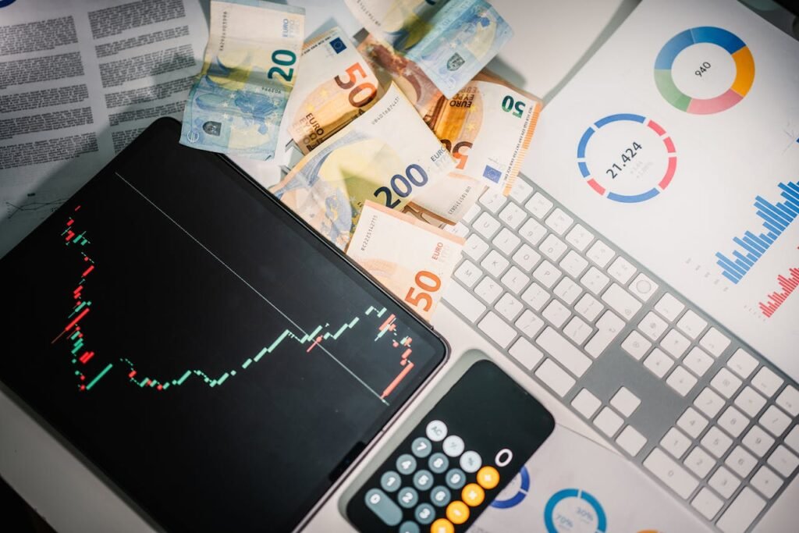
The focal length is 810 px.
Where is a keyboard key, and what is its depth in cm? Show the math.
Pixel: (670, 473)
Edges: (649, 455), (692, 492)
Size in pixels = √((692 − 649)² + (492 − 455)²) = 57 px
True size ≈ 3.5 cm
Depth = focal length × true size / size in pixels = 810 × 3.5 / 57 = 49.7 cm
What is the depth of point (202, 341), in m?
0.498
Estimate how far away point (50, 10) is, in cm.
56.8
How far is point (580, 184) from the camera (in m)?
0.538
